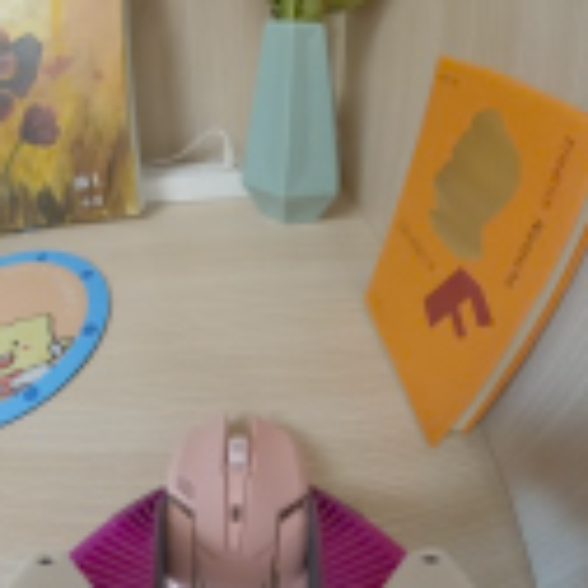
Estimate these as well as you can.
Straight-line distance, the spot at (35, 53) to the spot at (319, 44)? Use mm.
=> 271
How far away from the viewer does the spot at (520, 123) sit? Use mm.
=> 148
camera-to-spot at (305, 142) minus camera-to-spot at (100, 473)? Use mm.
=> 160
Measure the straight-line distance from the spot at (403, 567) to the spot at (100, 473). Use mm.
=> 166
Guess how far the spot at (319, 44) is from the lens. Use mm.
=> 301
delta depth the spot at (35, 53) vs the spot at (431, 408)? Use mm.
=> 69
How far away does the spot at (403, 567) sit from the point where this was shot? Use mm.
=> 90
